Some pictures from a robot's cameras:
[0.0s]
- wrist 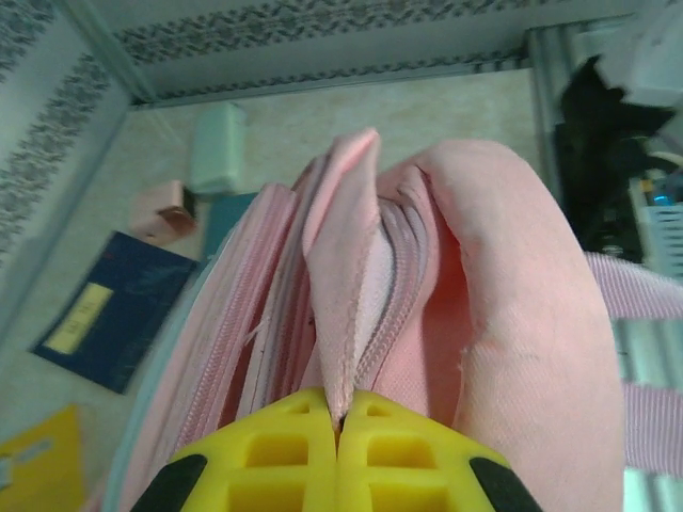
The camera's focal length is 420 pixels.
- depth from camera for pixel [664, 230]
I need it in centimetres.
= 43.7
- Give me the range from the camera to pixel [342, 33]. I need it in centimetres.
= 70.8
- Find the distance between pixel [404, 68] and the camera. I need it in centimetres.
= 74.3
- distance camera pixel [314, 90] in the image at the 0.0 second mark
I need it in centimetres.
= 71.1
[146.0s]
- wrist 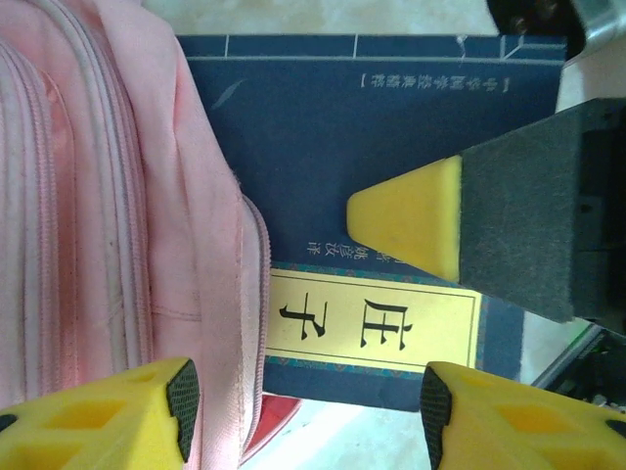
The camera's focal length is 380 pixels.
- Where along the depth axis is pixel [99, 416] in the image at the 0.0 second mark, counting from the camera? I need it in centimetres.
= 48.0
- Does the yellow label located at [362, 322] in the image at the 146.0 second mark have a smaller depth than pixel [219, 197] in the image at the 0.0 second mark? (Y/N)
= Y
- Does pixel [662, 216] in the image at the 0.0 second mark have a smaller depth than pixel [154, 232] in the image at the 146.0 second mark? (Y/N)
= N
